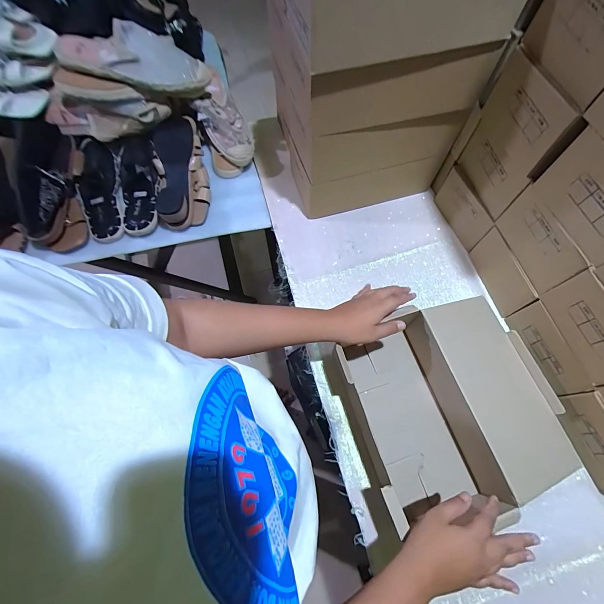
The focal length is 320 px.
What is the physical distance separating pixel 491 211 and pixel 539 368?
0.869 ft

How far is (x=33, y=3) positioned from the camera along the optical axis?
57.4cm

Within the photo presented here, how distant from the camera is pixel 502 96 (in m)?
0.460

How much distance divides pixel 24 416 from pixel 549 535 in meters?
0.639

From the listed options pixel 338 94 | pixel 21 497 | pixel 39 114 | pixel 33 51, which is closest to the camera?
pixel 21 497

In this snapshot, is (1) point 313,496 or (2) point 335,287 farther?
(2) point 335,287

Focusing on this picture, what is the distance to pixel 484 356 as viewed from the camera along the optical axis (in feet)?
1.642

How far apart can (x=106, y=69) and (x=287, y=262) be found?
46.9 cm

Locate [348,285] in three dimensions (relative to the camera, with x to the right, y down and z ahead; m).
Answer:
(0.088, -0.032, 0.612)

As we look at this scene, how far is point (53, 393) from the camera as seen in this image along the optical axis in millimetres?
157

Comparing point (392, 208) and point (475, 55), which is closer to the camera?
point (475, 55)

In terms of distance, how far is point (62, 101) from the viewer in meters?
0.620

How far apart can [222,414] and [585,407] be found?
0.524 m

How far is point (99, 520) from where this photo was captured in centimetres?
14.3

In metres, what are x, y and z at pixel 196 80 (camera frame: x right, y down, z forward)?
(-0.204, -0.429, 0.617)

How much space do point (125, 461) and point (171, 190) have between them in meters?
0.559

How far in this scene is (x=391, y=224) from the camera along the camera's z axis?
654 millimetres

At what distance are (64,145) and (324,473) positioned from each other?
1210mm

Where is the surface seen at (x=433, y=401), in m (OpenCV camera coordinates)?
(0.213, 0.161, 0.519)

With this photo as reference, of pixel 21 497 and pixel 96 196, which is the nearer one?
pixel 21 497

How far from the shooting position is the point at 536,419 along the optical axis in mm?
469

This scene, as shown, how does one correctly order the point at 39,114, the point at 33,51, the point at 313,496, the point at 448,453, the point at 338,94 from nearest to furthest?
the point at 313,496 → the point at 338,94 → the point at 448,453 → the point at 33,51 → the point at 39,114

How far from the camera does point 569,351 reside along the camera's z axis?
1.531ft
